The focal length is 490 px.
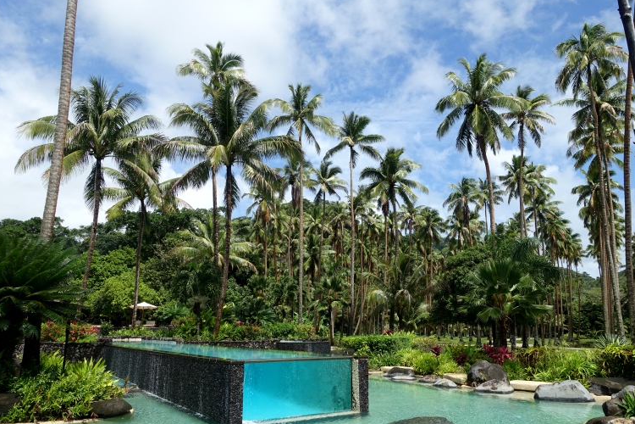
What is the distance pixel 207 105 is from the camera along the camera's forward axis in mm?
25402

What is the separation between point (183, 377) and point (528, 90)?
102 ft

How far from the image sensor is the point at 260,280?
121 feet

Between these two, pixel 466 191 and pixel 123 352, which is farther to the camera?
pixel 466 191

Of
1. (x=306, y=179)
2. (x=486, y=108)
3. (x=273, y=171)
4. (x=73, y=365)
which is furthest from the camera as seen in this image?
(x=306, y=179)

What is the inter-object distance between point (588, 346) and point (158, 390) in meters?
36.1

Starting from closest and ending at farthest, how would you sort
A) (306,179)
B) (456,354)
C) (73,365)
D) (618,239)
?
(73,365)
(456,354)
(306,179)
(618,239)

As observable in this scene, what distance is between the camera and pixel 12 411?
961 cm

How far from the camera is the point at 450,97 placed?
97.2ft

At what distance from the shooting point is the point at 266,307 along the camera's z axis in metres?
34.0

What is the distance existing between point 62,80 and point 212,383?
32.2 feet

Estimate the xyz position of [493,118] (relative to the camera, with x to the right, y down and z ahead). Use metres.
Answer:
(10.67, -5.68, 29.52)

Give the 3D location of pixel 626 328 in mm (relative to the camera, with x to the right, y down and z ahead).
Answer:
(33011, 12454, 51633)

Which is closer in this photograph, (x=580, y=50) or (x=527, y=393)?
(x=527, y=393)

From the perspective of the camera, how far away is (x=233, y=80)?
2880 cm

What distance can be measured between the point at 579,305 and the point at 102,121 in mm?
46505

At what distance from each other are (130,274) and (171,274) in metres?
4.21

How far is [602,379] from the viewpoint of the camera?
14308mm

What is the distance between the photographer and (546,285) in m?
25.0

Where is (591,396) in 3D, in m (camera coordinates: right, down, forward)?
(7.66, 5.15, 13.49)

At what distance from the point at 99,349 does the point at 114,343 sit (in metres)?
1.54

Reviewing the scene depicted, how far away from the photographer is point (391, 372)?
786 inches

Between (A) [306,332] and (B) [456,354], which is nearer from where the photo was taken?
(B) [456,354]
